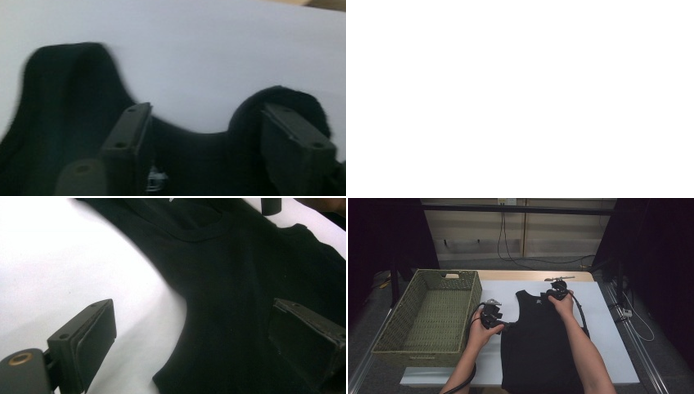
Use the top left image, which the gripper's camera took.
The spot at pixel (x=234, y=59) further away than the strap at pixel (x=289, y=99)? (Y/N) Y
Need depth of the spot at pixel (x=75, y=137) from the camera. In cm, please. 14.2 centimeters
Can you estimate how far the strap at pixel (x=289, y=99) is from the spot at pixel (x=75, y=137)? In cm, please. 11.1 centimeters
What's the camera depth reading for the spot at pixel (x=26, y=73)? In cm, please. 17.9 centimeters
